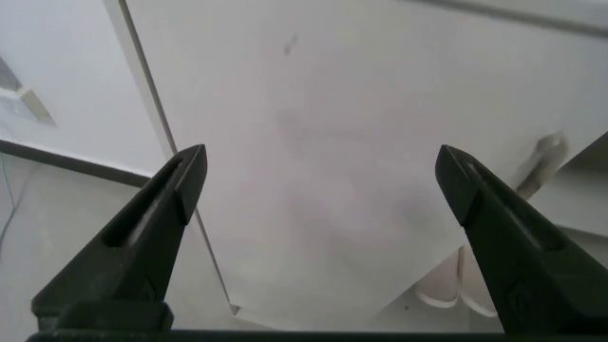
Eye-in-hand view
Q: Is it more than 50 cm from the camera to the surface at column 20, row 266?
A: yes
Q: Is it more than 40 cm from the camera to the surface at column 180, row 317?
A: yes
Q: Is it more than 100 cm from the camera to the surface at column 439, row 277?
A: no
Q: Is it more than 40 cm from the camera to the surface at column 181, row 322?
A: yes
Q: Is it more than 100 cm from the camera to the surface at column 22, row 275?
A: no
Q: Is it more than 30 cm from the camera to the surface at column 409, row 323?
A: yes
